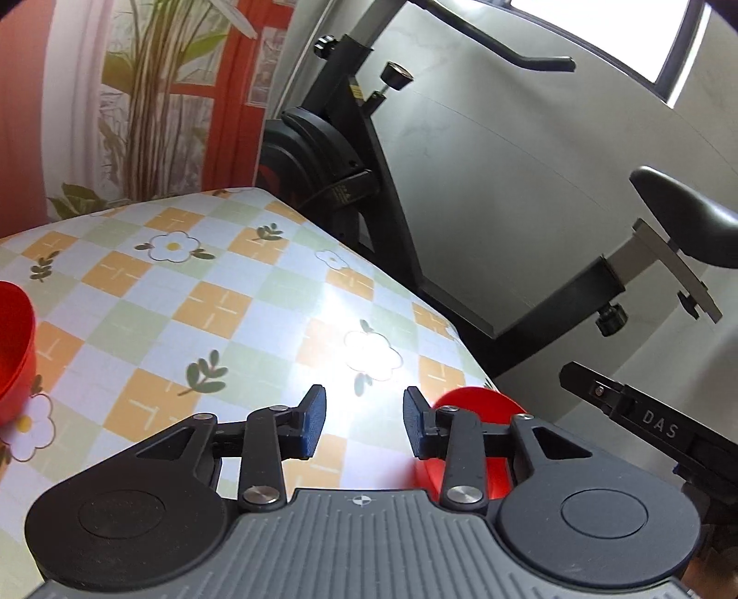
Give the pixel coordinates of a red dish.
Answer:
[480,406]

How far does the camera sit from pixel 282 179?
0.681m

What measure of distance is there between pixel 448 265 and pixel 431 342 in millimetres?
707

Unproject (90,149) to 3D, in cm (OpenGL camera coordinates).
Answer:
(-40.8, 24.4, -35.1)

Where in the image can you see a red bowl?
(14, 341)

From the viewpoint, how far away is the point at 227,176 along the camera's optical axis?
22.13 inches

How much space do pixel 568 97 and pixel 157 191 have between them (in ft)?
3.048

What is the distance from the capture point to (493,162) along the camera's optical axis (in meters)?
0.808

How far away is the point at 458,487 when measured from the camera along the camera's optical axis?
0.198 ft

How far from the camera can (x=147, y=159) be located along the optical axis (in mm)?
443

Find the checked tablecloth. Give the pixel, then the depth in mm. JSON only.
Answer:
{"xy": [194, 295], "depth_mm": 271}

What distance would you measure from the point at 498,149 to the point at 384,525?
3.072 ft

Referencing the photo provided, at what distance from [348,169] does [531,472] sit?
0.592 metres

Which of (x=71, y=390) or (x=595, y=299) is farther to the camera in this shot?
(x=595, y=299)

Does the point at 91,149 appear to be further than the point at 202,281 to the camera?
Yes

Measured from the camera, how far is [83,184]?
37.5cm

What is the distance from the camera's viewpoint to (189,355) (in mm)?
227

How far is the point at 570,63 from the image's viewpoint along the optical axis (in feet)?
1.428

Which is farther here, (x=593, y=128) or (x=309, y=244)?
(x=593, y=128)

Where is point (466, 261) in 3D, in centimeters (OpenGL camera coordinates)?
(30.4, 14.4, -97.3)
